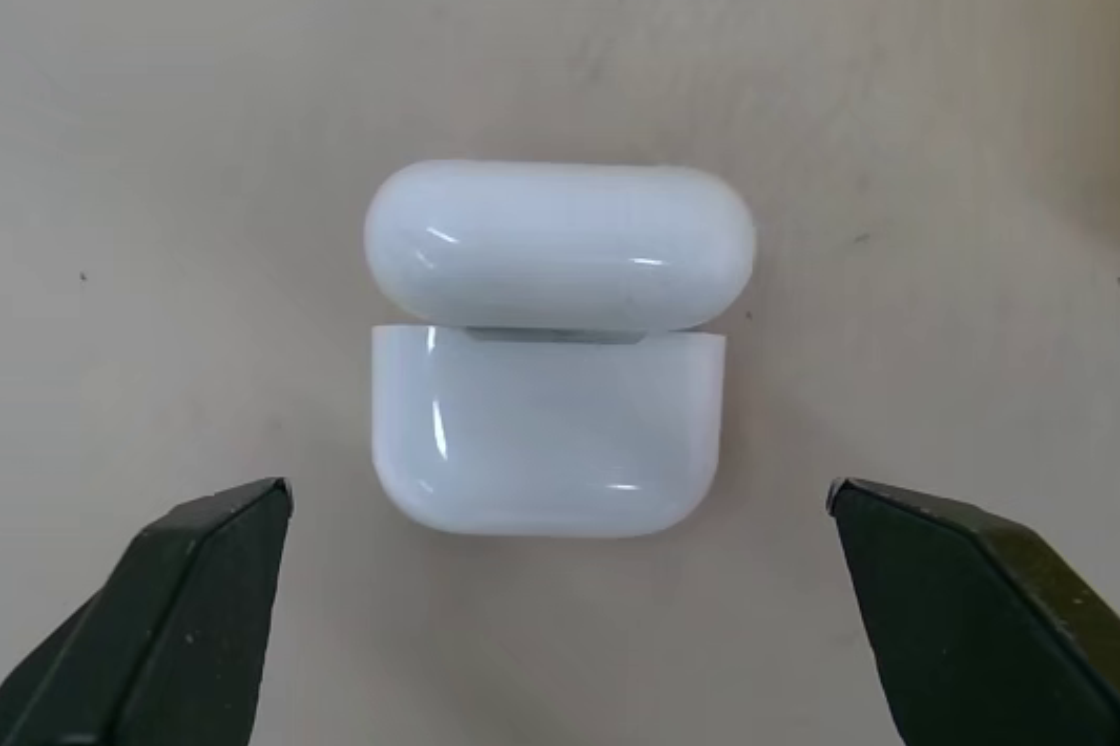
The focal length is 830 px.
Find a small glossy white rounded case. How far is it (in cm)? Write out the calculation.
Location: (555, 410)
Edge pixels: (560, 164), (560, 534)
Apparent span = 534 - 164 = 370 px
Physical span ~ 5.0 cm
Distance = focal length * physical span / apparent span = 830 * 5.0 / 370 = 11.2 cm
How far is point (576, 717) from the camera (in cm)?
13.2
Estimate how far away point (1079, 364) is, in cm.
13.0
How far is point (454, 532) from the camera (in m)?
0.123
